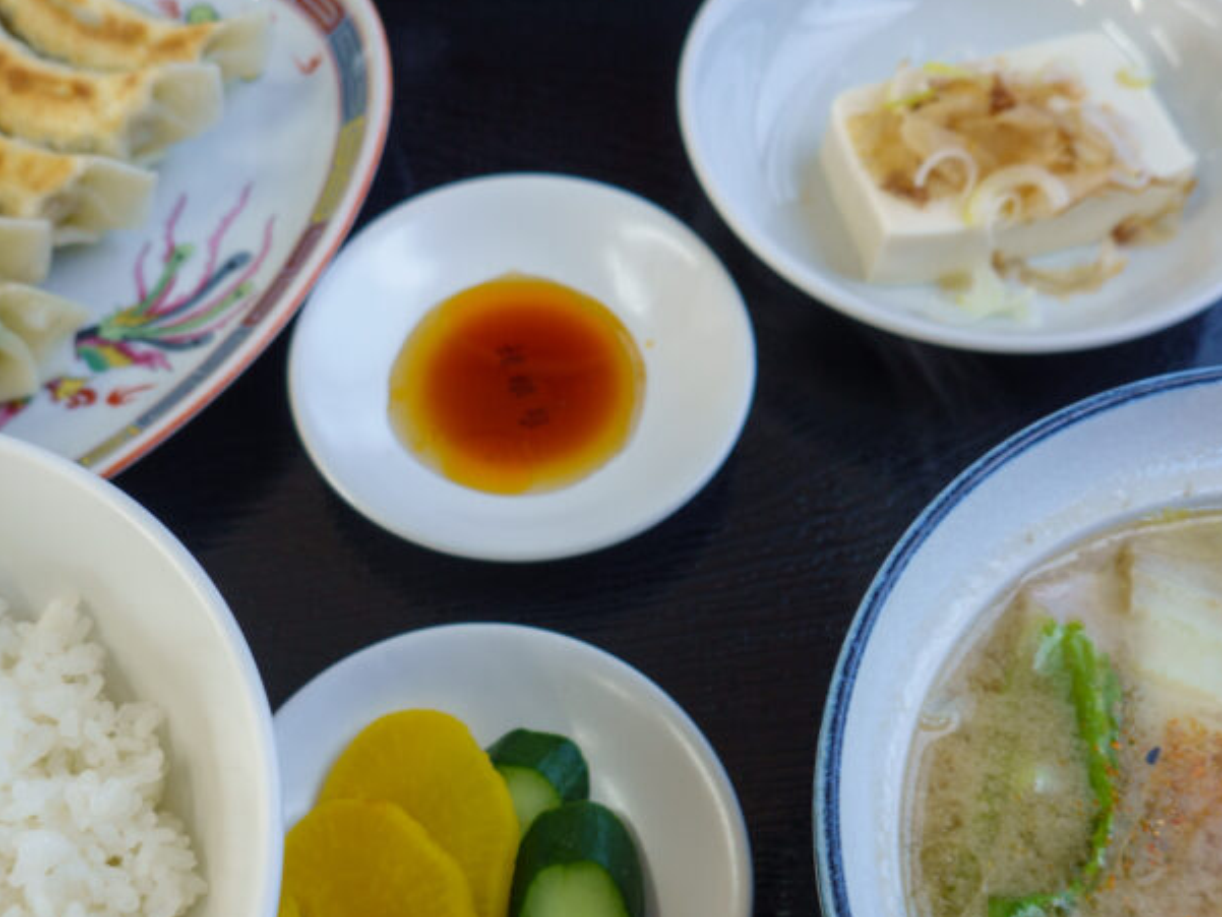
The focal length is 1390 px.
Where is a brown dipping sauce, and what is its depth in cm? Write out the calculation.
Position in the image: (515, 387)
Opposite edges: (389, 401), (645, 371)
Apparent size = √((645 − 389)² + (401 − 371)²) = 258 px
Physical size ≈ 5.7 cm
Depth = focal length × physical size / apparent size = 1390 × 5.7 / 258 = 30.7 cm
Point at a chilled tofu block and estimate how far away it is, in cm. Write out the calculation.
Position in the image: (1001, 159)
Opposite edges: (830, 188), (1180, 135)
Apparent size = √((1180 − 830)² + (188 − 135)²) = 354 px
Physical size ≈ 7.9 cm
Depth = focal length × physical size / apparent size = 1390 × 7.9 / 354 = 31.0 cm
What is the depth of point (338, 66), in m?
0.33
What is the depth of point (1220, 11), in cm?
33.0
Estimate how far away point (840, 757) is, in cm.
19.9
